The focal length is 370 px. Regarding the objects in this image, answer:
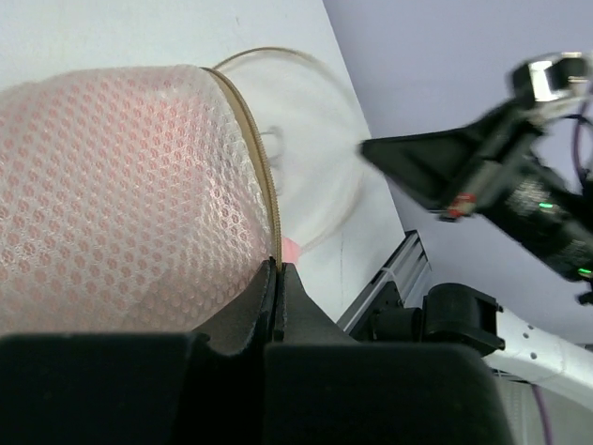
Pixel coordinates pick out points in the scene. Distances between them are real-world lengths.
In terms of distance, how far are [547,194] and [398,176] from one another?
0.111m

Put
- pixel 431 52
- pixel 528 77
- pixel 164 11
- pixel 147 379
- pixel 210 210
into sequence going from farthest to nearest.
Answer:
pixel 431 52 > pixel 164 11 > pixel 528 77 > pixel 210 210 > pixel 147 379

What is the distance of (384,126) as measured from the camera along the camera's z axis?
68.7 cm

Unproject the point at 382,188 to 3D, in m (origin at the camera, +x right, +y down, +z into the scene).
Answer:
(0.150, -0.060, 0.645)

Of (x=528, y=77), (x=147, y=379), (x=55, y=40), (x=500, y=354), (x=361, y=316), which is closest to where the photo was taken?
(x=147, y=379)

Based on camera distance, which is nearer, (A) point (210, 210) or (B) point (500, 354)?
(A) point (210, 210)

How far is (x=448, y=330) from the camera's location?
15.57 inches

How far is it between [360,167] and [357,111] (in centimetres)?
11.0

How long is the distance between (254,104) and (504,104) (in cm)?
24.9

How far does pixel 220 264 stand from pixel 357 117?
53.2 centimetres

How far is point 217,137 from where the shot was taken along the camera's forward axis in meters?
0.165

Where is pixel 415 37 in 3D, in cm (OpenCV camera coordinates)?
(19.9, -31.0, 61.2)

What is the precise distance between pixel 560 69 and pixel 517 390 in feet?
2.002

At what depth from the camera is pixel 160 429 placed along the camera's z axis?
30 mm

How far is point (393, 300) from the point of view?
0.554 meters

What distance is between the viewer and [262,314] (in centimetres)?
8.9

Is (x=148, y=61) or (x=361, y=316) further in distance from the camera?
(x=361, y=316)

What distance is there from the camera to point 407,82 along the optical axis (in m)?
0.641

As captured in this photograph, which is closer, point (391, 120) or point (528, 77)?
point (528, 77)

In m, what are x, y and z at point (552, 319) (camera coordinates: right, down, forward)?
(0.459, 0.174, 0.653)

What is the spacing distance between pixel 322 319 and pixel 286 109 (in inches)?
16.22

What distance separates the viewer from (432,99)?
0.631m

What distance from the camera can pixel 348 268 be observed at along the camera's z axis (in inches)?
19.44
